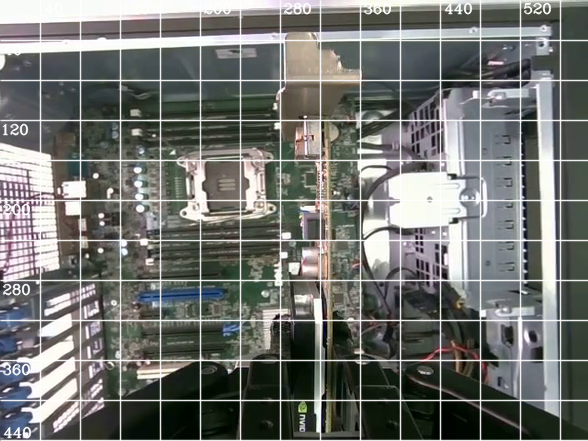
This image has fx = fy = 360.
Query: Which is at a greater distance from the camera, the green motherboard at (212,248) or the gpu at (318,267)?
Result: green motherboard
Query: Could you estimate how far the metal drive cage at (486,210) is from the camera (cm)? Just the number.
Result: 32.3
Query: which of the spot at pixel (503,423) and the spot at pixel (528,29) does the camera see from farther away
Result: spot at pixel (528,29)
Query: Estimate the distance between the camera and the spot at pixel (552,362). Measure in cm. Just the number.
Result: 25.8
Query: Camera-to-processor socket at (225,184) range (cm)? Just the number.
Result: 38.9
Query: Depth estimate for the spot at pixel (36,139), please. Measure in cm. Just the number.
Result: 32.0
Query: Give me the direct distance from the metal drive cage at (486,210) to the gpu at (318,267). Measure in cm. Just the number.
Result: 24.2
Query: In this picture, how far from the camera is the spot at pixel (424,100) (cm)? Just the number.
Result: 38.8
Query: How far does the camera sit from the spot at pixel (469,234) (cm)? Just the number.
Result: 32.2
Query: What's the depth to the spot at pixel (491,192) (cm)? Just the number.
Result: 32.2
